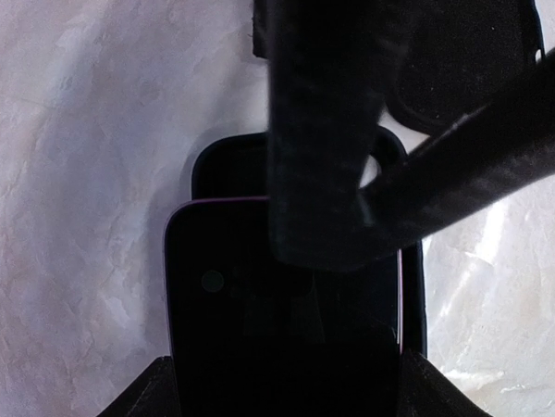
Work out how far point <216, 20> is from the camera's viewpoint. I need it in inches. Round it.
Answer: Somewhere near 5 inches.
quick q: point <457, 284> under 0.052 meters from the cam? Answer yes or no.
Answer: No
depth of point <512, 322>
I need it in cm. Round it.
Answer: Depth: 11 centimeters.
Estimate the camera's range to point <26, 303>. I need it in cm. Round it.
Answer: I'd say 12 centimeters.
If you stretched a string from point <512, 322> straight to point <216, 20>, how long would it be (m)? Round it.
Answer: It comes to 0.18 meters.
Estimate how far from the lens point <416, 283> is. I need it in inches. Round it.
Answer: 4 inches from the camera.
